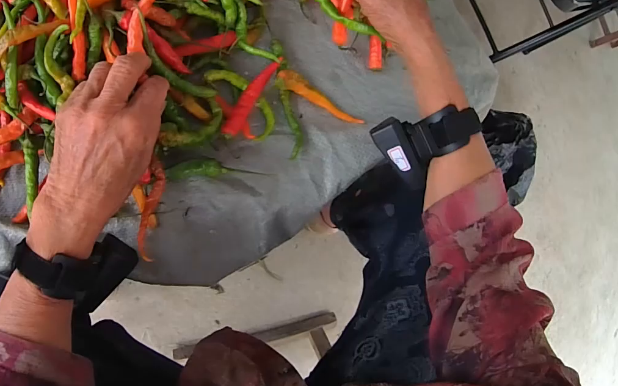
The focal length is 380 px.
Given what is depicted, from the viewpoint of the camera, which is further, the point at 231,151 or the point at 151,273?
the point at 231,151

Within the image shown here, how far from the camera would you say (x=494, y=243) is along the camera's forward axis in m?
0.292

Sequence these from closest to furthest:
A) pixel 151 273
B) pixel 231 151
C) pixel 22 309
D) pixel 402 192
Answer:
pixel 22 309, pixel 151 273, pixel 231 151, pixel 402 192

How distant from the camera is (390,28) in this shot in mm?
285

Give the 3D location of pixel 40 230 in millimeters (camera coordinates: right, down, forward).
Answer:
(-181, 33, 210)

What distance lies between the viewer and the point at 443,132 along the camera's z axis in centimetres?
29.4

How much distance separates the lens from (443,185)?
0.311 m

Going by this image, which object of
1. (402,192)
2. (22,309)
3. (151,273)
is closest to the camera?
(22,309)

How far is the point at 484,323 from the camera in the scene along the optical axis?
25.3 cm

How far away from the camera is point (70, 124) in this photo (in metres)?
0.212

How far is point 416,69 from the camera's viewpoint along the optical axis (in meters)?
0.296

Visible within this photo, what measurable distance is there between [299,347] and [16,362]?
2.075 feet

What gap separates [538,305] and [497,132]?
71.4 centimetres

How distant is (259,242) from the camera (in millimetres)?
353

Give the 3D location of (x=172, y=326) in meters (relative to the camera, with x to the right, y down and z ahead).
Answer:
(-0.267, 0.284, 0.704)

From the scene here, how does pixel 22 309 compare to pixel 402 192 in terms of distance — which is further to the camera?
pixel 402 192

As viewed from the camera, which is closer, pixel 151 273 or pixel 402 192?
pixel 151 273

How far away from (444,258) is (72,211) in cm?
29.9

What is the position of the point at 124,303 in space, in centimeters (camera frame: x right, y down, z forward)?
(-36.3, 24.0, 68.1)

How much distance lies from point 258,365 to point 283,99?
304 millimetres

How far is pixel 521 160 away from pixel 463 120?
69.9cm

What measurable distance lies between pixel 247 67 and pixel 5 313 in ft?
1.034

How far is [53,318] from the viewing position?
21.6 centimetres
